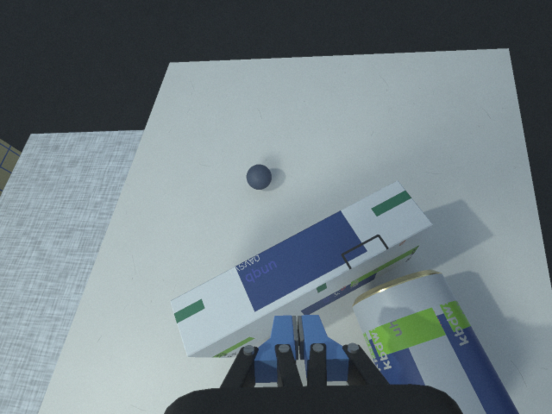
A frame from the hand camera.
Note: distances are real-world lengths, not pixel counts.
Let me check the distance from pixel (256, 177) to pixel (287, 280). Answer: about 6 in
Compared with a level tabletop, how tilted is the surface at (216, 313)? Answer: about 0°
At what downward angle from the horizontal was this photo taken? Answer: about 63°
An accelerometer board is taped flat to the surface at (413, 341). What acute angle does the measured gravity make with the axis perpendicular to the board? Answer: about 18°
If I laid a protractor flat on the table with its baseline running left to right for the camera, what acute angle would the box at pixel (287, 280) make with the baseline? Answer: about 26°
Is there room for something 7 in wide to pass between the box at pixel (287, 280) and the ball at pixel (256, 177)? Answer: nope
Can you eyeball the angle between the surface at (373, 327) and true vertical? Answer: about 35°
